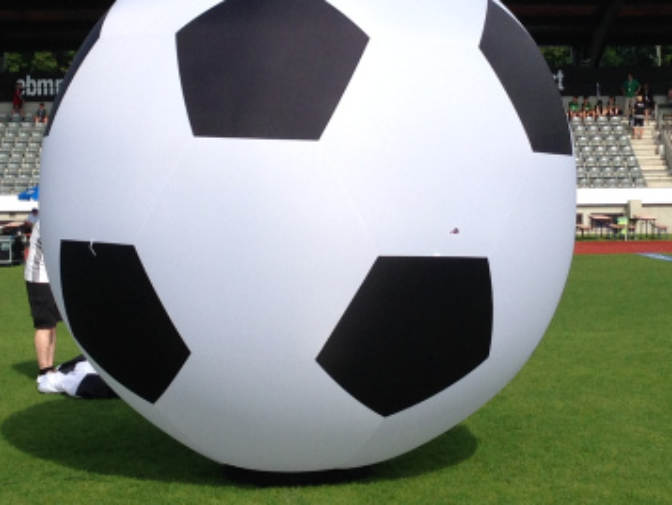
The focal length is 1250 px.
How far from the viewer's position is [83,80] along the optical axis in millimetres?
6143

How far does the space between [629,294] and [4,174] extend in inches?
950

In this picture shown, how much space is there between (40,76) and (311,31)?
36367mm

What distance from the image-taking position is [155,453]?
722 centimetres

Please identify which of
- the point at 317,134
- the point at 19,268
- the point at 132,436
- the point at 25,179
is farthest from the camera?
the point at 25,179

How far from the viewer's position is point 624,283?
18.3 m

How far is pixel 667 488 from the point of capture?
6340 millimetres

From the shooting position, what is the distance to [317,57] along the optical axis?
555 cm

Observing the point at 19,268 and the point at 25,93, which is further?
the point at 25,93

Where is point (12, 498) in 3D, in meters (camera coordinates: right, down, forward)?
(-1.60, 1.21, 6.30)

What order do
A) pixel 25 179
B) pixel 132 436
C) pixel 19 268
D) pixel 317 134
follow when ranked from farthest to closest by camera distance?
pixel 25 179 → pixel 19 268 → pixel 132 436 → pixel 317 134

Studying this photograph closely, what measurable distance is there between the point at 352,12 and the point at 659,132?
3411 centimetres

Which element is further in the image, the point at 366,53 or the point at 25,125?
the point at 25,125

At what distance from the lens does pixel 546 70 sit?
662cm

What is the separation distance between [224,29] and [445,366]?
1869 millimetres

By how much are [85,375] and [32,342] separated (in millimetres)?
3481

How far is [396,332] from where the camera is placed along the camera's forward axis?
5.69 m

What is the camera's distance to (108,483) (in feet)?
21.5

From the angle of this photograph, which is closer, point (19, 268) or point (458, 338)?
point (458, 338)

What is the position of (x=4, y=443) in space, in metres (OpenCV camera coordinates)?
(-1.99, 1.14, 7.64)

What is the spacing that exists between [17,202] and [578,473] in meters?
27.7

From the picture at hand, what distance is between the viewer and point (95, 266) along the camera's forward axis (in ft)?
19.5

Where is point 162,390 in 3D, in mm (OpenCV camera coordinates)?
(-822, 652, 6014)
